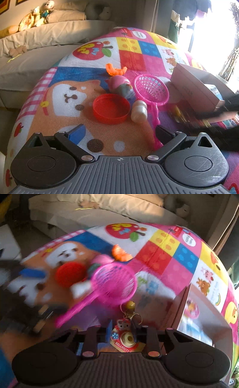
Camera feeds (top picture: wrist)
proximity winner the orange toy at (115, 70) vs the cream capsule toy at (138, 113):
cream capsule toy
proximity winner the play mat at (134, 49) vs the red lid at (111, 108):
red lid
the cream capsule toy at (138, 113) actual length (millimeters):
38
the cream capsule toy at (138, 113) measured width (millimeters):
25
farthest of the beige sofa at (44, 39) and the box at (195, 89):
beige sofa
